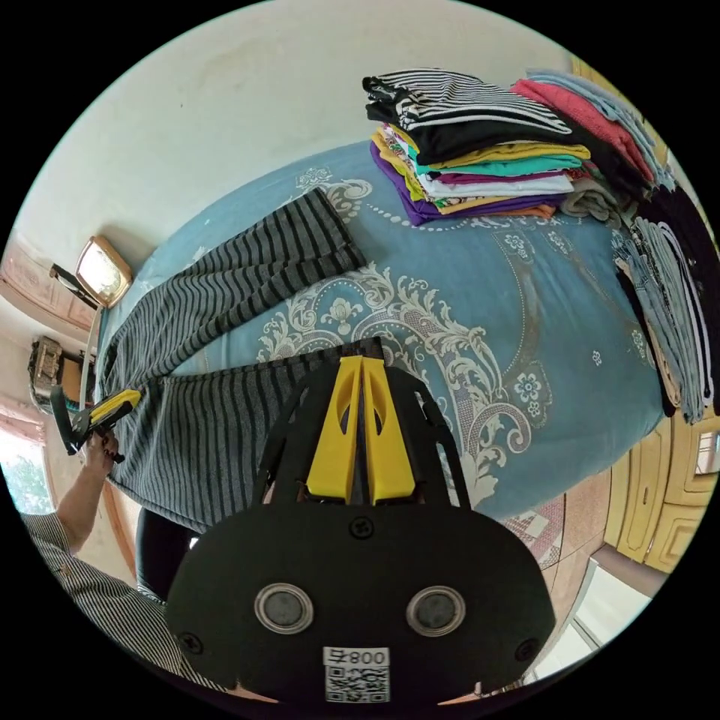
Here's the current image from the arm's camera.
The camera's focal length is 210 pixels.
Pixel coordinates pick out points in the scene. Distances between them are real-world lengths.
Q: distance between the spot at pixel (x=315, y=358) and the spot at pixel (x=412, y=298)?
173mm
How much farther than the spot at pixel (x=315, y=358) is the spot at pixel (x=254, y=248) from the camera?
95mm
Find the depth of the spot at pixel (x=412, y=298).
305mm
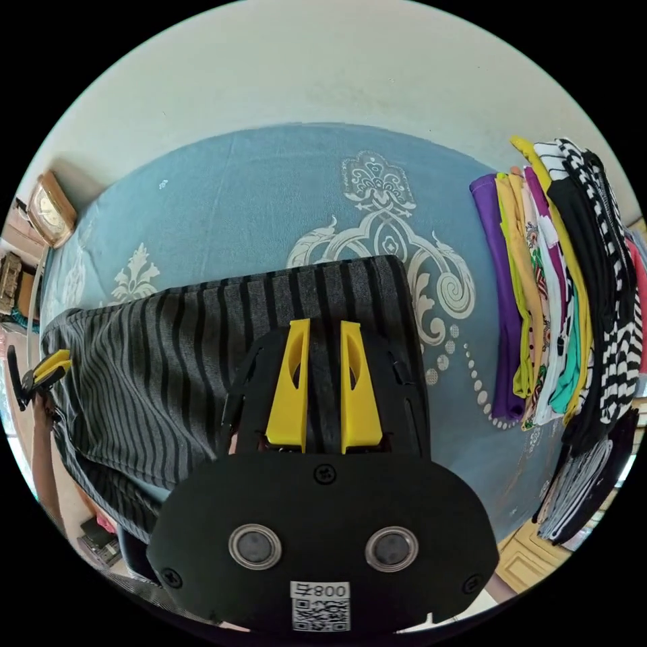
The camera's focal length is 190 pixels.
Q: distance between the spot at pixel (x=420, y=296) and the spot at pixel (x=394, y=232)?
92mm
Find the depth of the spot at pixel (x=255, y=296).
194mm
